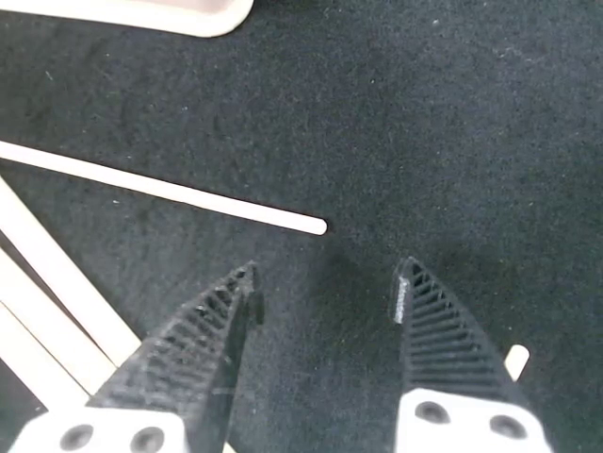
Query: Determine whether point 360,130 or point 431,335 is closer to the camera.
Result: point 431,335
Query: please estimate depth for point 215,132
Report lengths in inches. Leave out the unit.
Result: 6.3
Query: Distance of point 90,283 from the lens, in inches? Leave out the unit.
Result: 6.1
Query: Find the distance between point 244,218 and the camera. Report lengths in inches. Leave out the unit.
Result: 6.2
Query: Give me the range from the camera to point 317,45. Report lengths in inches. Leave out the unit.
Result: 6.5
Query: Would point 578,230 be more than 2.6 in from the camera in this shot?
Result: Yes
